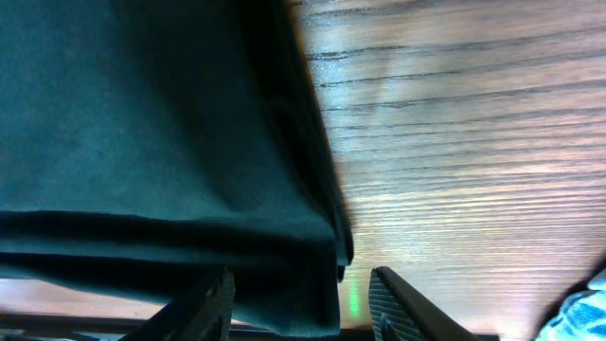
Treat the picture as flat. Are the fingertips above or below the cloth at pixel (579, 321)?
Above
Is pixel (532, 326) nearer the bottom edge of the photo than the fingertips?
Yes
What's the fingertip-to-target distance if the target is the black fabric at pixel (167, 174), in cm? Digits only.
6.1
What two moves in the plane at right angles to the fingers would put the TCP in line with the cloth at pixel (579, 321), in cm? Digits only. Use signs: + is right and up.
17.5, -9.5
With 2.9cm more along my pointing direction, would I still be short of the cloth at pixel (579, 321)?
Yes
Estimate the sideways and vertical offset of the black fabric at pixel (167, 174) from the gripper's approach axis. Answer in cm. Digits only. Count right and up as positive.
-4.9, 2.3
